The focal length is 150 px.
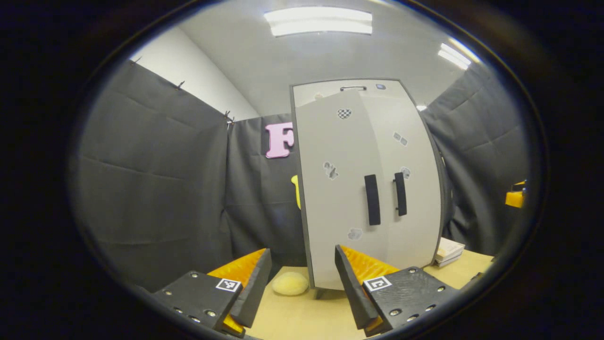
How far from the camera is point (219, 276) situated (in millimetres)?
75

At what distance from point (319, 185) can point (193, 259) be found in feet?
2.840

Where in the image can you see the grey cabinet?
(368,189)

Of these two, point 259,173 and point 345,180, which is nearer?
point 345,180

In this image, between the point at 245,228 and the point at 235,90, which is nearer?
the point at 245,228

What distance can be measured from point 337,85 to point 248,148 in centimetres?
89.6

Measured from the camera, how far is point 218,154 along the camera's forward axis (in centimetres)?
108.5

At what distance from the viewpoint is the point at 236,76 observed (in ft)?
6.843

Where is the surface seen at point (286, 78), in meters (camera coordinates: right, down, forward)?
(-0.290, -2.051, 2.375)

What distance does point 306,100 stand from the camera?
0.577 meters

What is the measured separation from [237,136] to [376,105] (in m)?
1.164

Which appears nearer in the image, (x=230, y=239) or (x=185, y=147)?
(x=185, y=147)

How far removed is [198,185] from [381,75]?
3533 millimetres

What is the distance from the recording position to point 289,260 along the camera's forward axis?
2.948 feet

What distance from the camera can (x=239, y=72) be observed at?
1983mm

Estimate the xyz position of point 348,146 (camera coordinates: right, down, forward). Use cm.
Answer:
(14.8, -9.5, 45.6)

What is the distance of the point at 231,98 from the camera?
2173 mm

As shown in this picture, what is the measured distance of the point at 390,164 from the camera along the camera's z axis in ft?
1.352
